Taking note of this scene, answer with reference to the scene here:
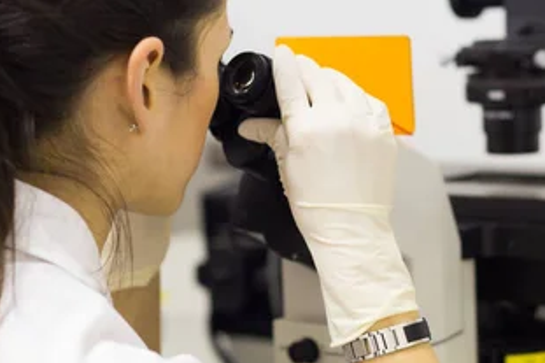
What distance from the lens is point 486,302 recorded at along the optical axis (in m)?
1.55

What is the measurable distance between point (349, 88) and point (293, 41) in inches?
5.6

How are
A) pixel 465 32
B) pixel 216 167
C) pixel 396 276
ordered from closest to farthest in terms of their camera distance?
pixel 396 276
pixel 465 32
pixel 216 167

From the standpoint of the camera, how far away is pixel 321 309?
4.68 feet

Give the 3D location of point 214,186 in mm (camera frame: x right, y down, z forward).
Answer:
(-119, 11, 2721)

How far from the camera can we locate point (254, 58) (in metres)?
1.19

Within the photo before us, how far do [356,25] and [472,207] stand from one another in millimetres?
1099

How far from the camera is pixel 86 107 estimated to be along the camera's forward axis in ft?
3.34

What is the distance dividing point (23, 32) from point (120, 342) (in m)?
0.24

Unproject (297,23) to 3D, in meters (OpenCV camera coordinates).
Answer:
(0.05, -0.32, 2.65)

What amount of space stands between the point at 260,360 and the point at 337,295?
130 centimetres

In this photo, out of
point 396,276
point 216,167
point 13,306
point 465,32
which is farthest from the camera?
point 216,167

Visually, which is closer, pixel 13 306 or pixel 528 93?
pixel 13 306

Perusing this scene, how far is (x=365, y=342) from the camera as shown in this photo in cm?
115

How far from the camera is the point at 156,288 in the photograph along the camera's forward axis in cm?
156

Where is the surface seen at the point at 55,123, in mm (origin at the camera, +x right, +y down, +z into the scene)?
(-167, -44, 1011)

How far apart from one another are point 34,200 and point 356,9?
1.63 meters

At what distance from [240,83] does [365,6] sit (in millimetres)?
1391

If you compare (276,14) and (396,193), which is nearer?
(396,193)

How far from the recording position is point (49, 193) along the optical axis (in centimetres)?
103

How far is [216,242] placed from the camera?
2342mm

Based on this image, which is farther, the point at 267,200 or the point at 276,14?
the point at 276,14

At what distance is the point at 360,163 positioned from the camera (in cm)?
117
